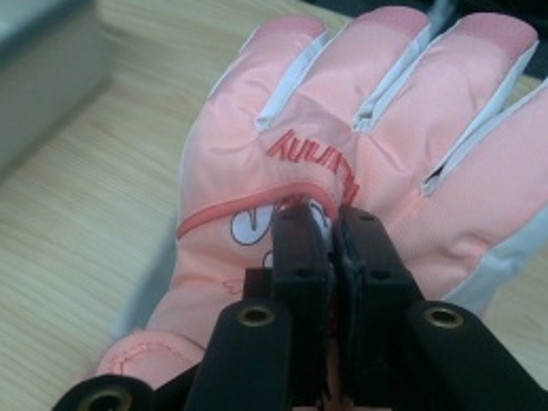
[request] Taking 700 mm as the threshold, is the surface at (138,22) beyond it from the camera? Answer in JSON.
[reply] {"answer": false}
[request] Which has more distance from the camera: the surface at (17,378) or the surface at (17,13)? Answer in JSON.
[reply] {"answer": "surface at (17,13)"}
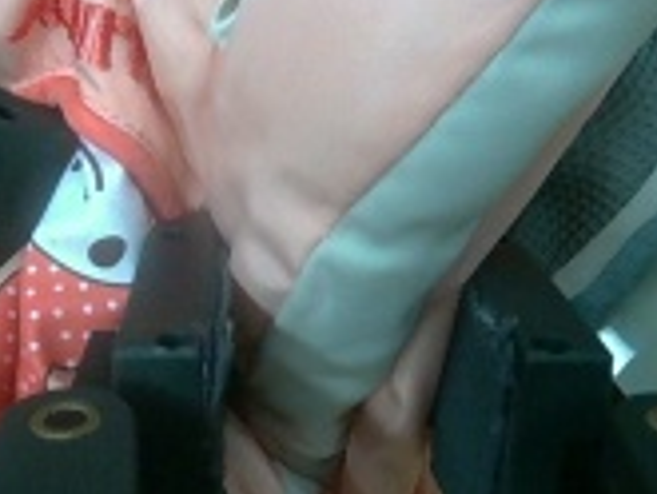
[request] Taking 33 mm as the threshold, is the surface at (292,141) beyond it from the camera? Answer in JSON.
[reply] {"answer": true}
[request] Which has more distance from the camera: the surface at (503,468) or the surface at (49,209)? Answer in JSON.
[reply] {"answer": "surface at (49,209)"}
